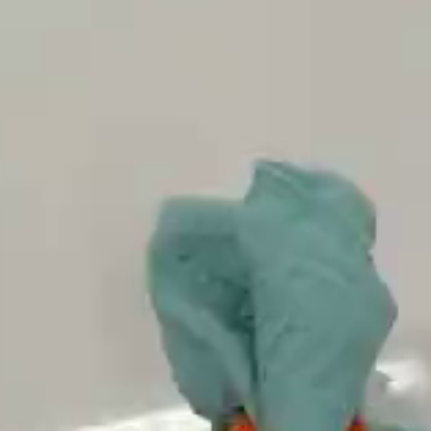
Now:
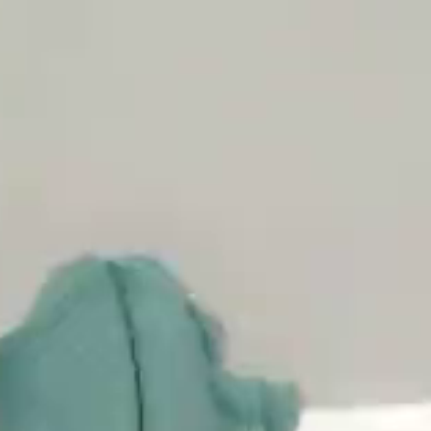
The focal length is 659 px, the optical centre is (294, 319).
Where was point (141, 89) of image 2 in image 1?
out of view
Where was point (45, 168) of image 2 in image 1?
out of view
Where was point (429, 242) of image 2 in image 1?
[171, 130]
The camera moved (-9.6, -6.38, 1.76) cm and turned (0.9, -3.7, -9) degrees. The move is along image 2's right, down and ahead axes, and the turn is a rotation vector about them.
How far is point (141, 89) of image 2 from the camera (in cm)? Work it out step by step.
Match in image 1: out of view, so can't triangulate
Estimated depth ≈ 40.0 cm
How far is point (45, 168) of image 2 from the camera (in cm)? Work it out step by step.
Match in image 1: out of view, so can't triangulate
Estimated depth ≈ 38.6 cm
